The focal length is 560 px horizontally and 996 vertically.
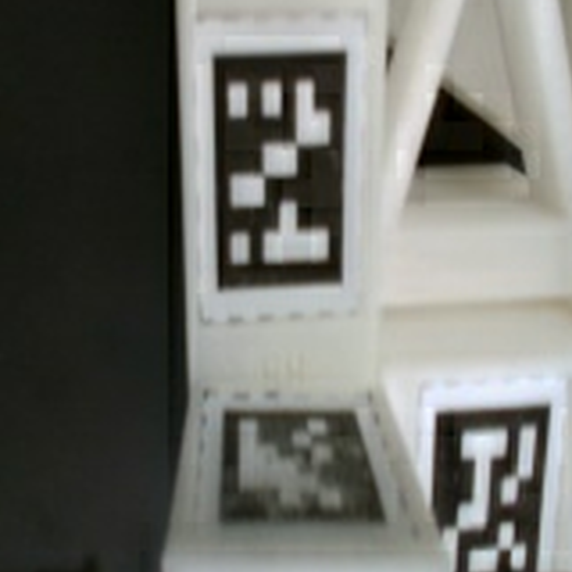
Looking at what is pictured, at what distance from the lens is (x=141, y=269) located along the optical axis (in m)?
0.184

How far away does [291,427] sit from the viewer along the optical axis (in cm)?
7.9

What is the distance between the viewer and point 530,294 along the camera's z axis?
3.93 inches

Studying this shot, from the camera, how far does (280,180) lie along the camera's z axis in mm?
83

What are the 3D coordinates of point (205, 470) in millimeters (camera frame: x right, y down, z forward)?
(-10, 13, 71)

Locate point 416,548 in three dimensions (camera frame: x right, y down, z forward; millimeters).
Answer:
(14, 16, 62)

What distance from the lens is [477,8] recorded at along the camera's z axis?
0.155 meters

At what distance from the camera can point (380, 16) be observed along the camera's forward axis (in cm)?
8.1

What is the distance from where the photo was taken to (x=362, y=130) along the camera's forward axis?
8.3cm

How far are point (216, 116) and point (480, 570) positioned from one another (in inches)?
2.43

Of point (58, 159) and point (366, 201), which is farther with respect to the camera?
point (58, 159)

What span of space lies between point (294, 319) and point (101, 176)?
112 millimetres

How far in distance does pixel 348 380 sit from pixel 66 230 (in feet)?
0.403

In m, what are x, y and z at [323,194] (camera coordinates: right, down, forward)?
(0.006, -0.008, 0.084)

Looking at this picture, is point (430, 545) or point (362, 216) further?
point (362, 216)

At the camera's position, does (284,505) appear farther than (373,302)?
No

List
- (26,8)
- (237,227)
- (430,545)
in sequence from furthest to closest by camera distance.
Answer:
(26,8)
(237,227)
(430,545)

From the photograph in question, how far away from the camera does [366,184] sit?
0.085m

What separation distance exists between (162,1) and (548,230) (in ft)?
0.390

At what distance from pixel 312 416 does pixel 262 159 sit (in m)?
0.022

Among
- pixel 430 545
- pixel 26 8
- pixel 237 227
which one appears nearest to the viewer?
pixel 430 545

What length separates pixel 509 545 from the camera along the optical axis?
0.320 ft
